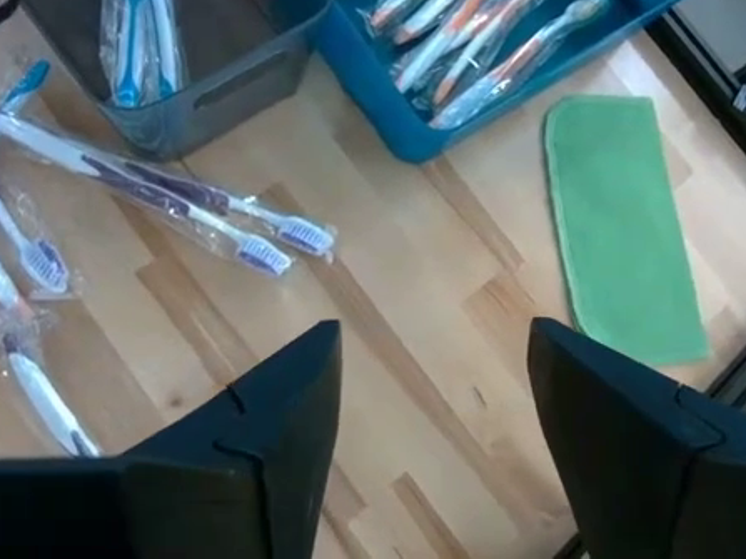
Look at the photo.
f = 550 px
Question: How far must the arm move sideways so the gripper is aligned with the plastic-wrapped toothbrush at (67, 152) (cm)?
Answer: Should be 18.8 cm left.

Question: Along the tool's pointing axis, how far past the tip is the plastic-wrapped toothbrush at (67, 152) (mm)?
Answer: About 194 mm.

